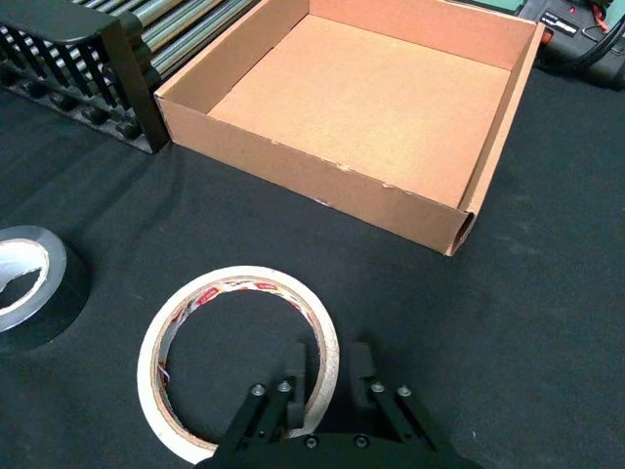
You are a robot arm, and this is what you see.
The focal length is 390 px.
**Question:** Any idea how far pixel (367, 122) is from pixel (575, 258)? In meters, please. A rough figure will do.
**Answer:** 0.16 meters

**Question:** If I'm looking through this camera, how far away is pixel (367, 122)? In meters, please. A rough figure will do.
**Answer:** 0.27 meters

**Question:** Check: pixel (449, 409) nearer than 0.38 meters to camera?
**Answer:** Yes

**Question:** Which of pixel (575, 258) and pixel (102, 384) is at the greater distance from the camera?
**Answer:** Pixel (575, 258)

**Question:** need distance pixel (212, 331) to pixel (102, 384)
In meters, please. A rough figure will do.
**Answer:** 0.05 meters

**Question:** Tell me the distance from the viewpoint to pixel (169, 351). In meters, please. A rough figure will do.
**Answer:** 0.19 meters

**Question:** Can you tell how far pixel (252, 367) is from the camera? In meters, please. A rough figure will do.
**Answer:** 0.18 meters

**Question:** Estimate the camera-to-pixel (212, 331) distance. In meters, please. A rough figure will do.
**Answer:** 0.19 meters

